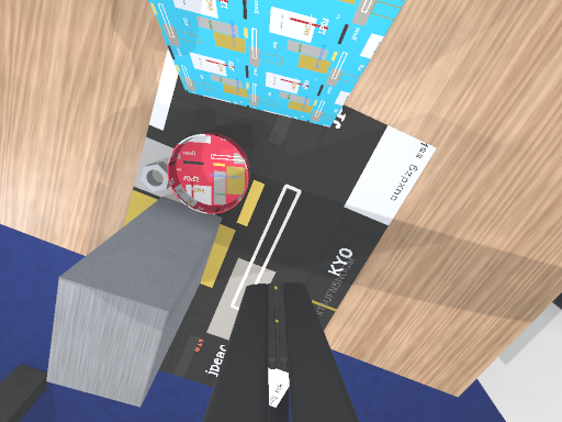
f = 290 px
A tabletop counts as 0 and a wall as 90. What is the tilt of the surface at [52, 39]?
0 degrees
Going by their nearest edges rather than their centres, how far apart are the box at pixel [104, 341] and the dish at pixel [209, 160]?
0.8 cm
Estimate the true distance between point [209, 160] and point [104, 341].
17.2 cm
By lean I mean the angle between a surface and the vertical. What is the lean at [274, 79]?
31 degrees
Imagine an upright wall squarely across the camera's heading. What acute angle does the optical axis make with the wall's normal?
69 degrees
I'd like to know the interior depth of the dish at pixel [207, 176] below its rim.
1.8 cm
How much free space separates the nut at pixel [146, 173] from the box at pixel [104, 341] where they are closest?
0.9 cm
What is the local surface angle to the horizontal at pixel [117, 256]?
90 degrees
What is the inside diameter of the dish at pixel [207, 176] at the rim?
7.4 cm
